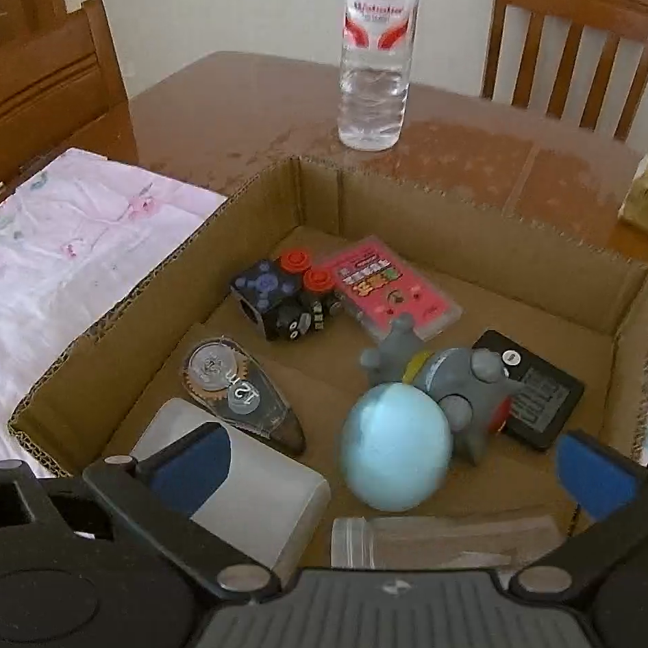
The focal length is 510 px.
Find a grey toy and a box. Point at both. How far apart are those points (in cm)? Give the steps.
Grey toy: at (468, 385), depth ≈ 23.1 cm
Box: at (586, 307), depth ≈ 31.2 cm
Offset in the image plane ≈ 9.6 cm
Depth offset = 31.2 - 23.1 = 8.1 cm
Straight-line distance = sqrt(offset in the image plane^2 + depth offset^2) = sqrt(9.6^2 + 8.1^2) = 12.6 cm
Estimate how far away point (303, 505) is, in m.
0.20
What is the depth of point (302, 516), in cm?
19.3
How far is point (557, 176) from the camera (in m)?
0.46
